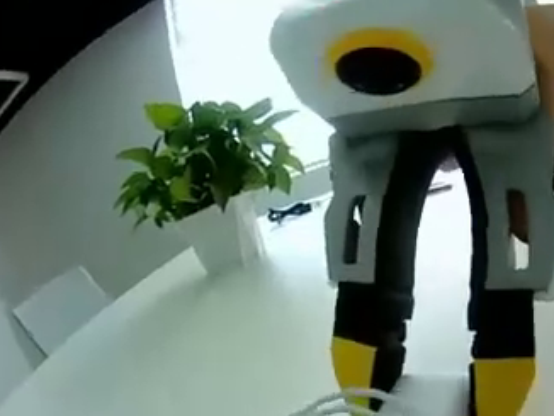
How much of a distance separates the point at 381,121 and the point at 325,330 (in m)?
0.208

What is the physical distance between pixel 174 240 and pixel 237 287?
73.00 inches

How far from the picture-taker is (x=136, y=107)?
2.249 m

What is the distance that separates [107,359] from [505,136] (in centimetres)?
54.9

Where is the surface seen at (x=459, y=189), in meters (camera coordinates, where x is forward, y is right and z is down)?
(0.703, 0.383, -0.053)

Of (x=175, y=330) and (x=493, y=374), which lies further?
(x=175, y=330)

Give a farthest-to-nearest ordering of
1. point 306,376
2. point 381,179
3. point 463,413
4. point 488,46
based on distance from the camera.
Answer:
point 306,376, point 381,179, point 463,413, point 488,46

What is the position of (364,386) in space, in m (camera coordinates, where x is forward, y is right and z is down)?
(0.124, 0.032, 0.069)

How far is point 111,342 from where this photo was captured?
1.813 ft

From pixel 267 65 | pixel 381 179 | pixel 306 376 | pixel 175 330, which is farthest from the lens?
pixel 267 65

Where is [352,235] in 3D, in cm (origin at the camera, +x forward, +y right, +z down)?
(14.4, 3.1, 1.1)

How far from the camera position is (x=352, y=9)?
7.8cm

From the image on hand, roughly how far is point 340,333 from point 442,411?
0.052 meters

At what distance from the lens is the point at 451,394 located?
0.109 meters

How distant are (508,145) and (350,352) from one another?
99 mm

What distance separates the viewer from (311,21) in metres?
0.084

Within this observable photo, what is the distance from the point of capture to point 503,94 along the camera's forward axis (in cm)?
8.6

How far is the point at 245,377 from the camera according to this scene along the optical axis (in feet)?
0.842

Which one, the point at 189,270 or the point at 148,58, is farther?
the point at 148,58

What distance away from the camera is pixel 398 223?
0.135 m

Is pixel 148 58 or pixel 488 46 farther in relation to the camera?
pixel 148 58

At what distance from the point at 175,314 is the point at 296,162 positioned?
0.386 meters

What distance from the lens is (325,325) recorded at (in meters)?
0.295
